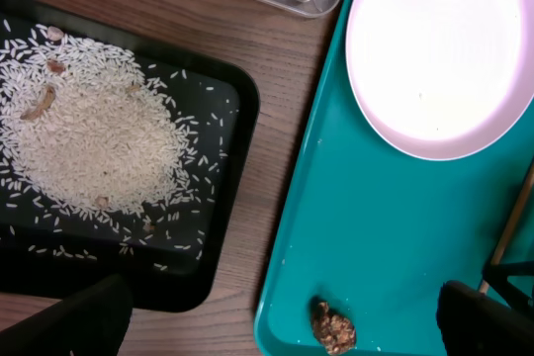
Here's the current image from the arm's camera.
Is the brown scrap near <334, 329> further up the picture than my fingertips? no
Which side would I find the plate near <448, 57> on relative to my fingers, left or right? right
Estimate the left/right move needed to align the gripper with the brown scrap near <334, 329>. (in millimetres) 45 mm to the right
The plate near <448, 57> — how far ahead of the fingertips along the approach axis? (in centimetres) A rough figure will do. 23 cm
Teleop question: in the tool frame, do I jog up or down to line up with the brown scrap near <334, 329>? down
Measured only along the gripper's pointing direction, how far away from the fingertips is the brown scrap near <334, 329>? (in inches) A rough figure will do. 5 in
